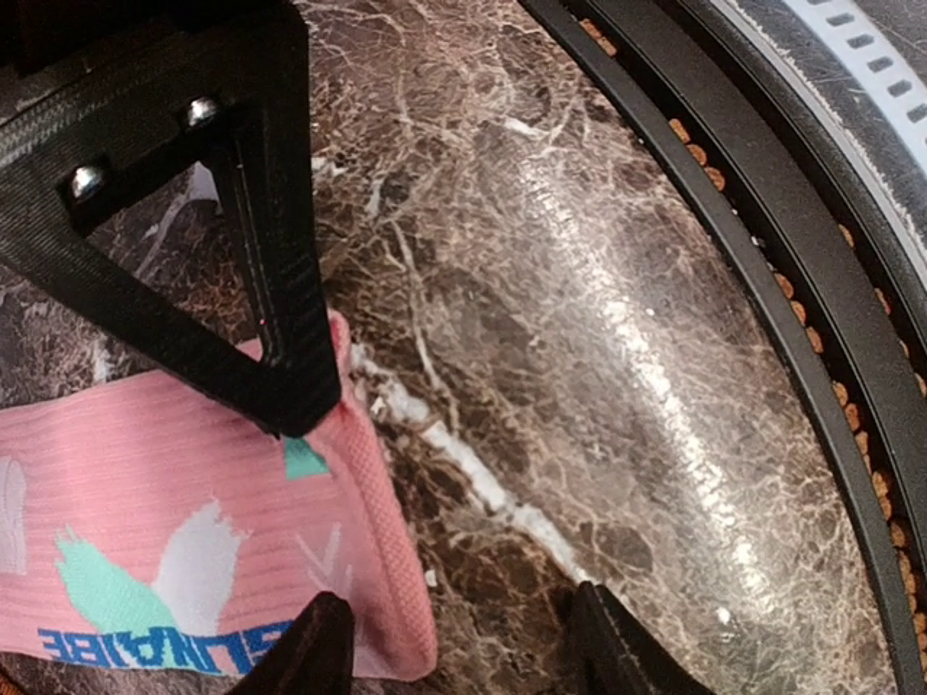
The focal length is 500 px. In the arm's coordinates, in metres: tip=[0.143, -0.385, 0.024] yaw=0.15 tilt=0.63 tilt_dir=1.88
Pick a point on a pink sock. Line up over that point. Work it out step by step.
Pink sock: pixel (168, 532)
Going straight down, the gripper lands at: (468, 597)
Gap right in the image ≈ -0.075 m
Gap up in the image ≈ 0.011 m
Image right, in the arm's axes = (cos(yaw), sin(yaw)) = (cos(0.15), sin(0.15)) = (0.989, 0.149)
Image up, in the arm's axes = (-sin(yaw), cos(yaw)) = (-0.149, 0.989)
Move = gap right · image right + gap up · image up = -0.075 · (0.989, 0.149) + 0.011 · (-0.149, 0.989) = (-0.076, 0.000) m
Target = tip + move = (0.143, -0.385) + (-0.076, 0.000) = (0.067, -0.385) m
Distance to move = √((-0.076)² + 0.000²) = 0.076 m
Lined up before the move (within 0.02 m)? 0.076 ≥ 0.02, so no
